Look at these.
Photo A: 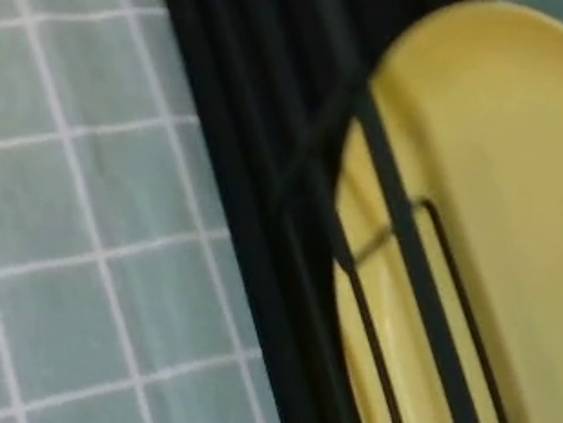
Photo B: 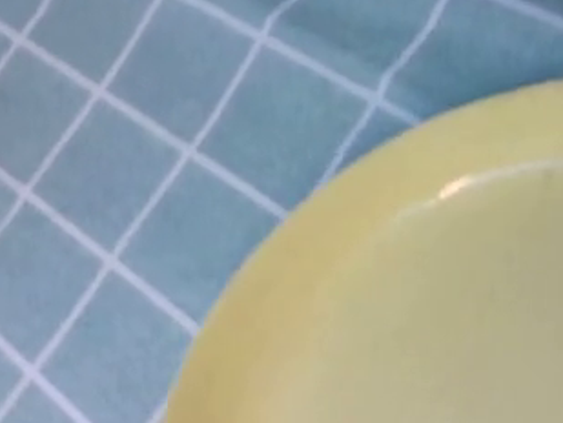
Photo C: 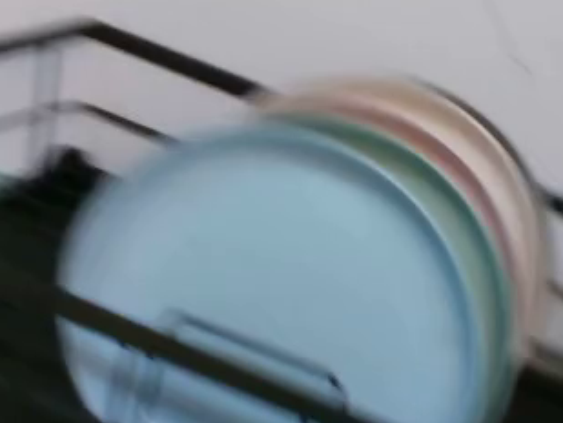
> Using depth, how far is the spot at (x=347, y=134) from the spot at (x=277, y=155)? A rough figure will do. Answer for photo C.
3 centimetres or so.
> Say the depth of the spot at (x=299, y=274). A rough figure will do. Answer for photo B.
About 31 centimetres.
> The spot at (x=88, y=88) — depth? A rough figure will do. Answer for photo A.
Estimated at 43 centimetres.
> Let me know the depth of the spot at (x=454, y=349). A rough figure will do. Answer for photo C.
40 centimetres from the camera.
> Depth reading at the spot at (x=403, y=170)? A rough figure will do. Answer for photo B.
Around 30 centimetres.
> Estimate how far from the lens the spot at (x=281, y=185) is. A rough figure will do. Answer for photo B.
Somewhere near 34 centimetres.
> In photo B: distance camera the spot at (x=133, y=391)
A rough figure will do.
It's about 34 centimetres away.
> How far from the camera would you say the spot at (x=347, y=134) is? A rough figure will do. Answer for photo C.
42 centimetres, roughly.
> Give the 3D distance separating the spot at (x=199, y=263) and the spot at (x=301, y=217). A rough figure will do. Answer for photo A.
I get 4 centimetres.
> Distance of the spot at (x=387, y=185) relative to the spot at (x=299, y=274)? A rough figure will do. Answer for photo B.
Best guess: 4 centimetres.
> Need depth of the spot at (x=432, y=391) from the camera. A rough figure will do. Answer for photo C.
Close to 40 centimetres.
